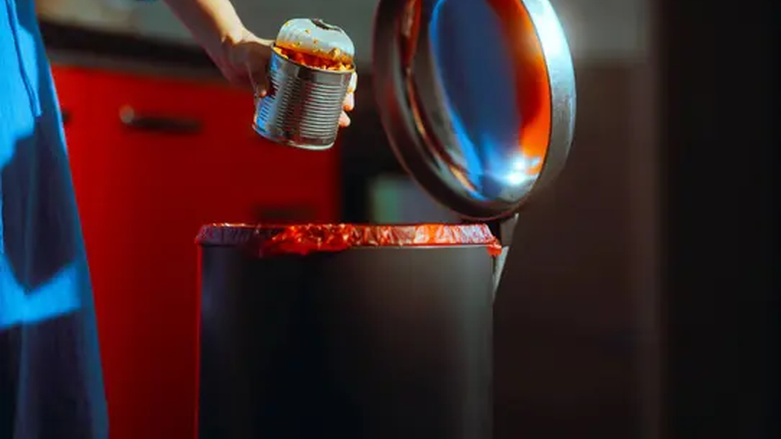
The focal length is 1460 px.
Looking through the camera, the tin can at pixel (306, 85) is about 135.2 cm away.
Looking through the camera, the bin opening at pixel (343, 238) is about 131.9 cm away.
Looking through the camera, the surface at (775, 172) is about 88.1 cm away.
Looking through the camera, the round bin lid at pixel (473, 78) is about 160.6 cm away.
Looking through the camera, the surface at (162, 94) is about 192.9 cm away.
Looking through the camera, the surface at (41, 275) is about 132.9 cm away.
